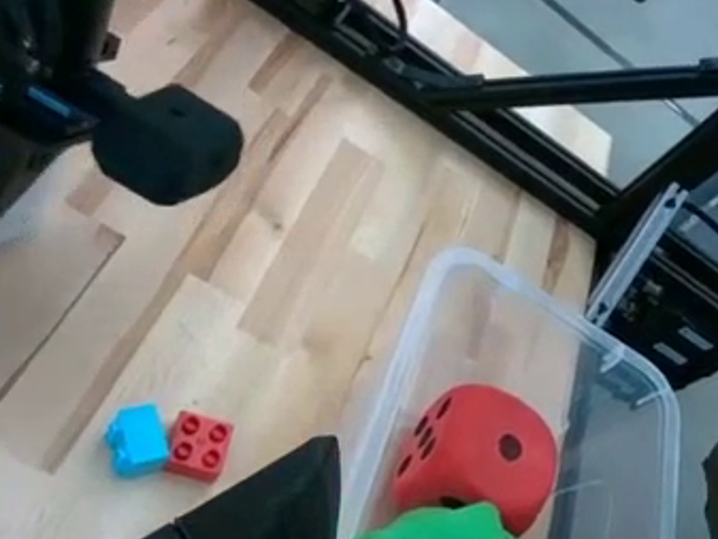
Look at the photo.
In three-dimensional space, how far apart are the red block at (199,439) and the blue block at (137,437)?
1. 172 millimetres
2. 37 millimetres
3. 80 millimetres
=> 2
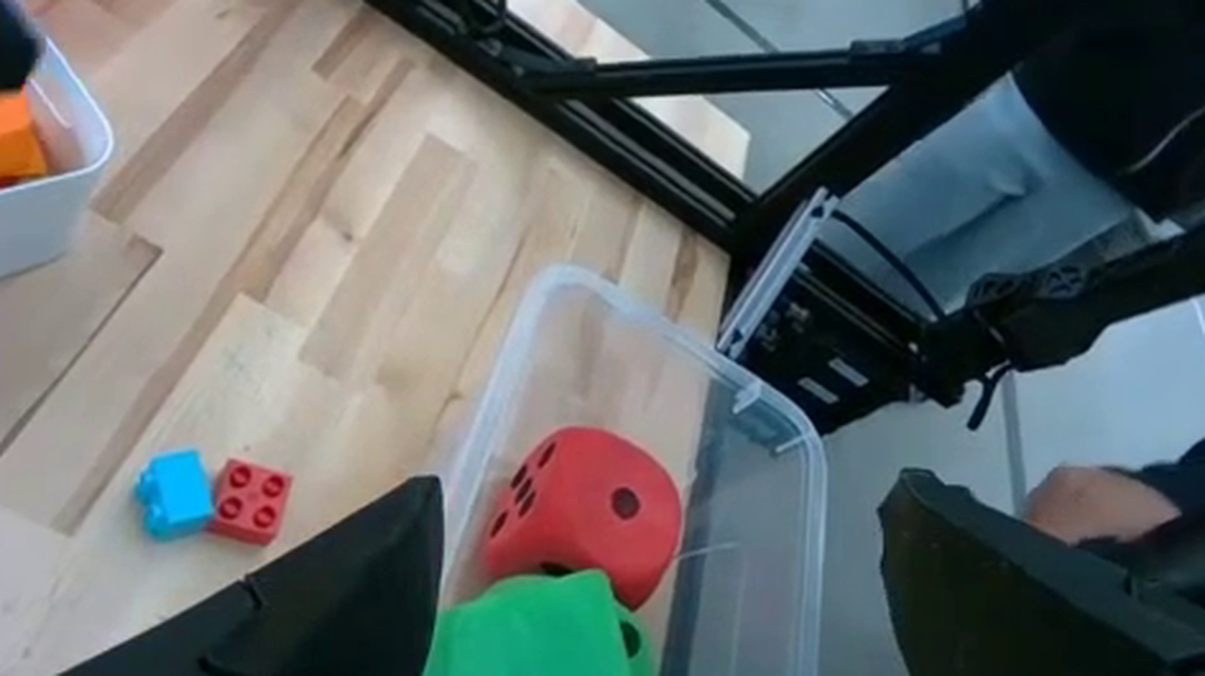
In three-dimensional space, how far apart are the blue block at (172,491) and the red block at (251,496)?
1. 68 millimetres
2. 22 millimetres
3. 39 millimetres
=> 3
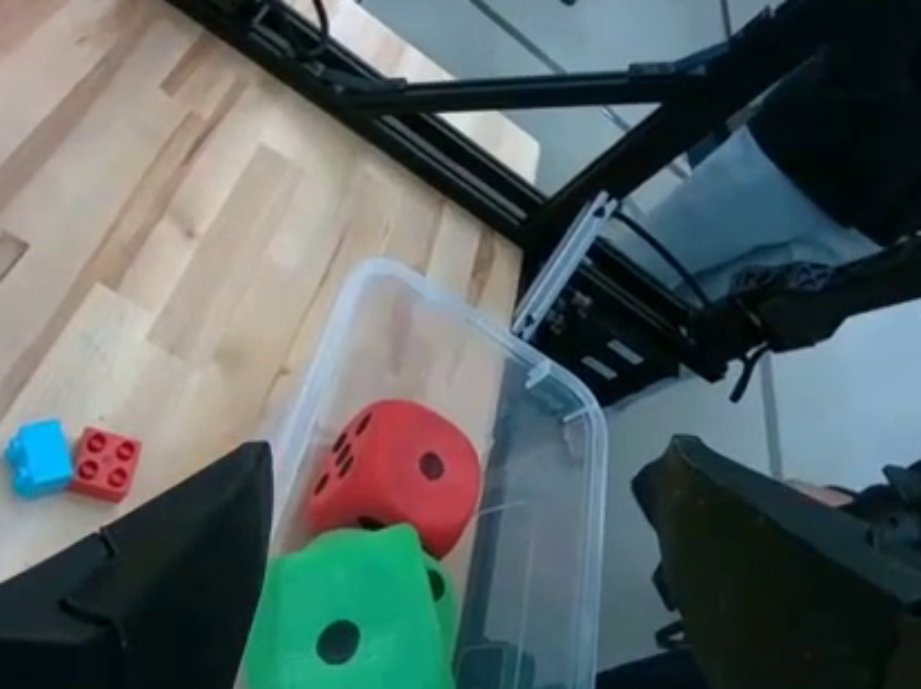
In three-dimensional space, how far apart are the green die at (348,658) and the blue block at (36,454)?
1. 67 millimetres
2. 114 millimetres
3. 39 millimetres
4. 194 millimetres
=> 4
